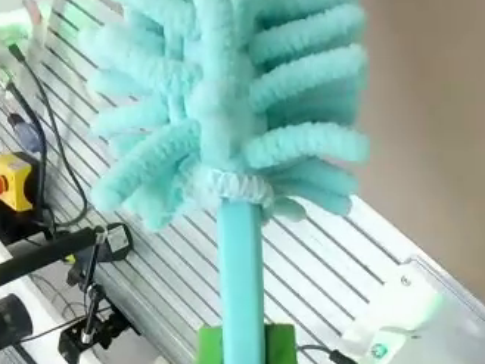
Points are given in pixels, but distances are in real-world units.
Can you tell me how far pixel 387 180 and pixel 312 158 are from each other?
8.67 inches

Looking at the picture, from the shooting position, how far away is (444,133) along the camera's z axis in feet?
0.97

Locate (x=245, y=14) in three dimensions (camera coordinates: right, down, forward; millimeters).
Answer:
(1, -35, 106)

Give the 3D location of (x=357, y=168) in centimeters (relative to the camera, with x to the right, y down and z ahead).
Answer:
(7.4, -0.9, 33.9)

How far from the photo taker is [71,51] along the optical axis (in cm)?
71.1

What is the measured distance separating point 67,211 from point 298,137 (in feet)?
2.58

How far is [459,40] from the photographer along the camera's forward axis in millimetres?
274

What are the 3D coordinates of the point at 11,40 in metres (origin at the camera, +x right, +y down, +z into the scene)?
(-0.342, -0.217, 0.724)

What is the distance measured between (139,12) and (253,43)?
0.097 ft

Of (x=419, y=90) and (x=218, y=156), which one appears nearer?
(x=218, y=156)

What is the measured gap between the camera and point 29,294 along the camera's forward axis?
799 millimetres

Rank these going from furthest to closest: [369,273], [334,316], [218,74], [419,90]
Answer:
[334,316] > [369,273] > [419,90] > [218,74]

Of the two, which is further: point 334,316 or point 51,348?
point 51,348

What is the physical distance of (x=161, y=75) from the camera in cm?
11.2

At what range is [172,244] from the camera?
692 millimetres

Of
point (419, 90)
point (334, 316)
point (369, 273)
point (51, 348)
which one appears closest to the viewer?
point (419, 90)

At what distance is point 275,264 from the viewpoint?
1.958ft

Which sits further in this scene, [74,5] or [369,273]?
[74,5]

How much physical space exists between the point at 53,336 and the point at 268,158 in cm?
78.5

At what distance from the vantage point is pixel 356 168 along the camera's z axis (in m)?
0.34

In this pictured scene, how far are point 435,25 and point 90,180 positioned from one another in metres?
0.60

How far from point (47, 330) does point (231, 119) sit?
79.6 centimetres

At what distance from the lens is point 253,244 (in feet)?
0.37
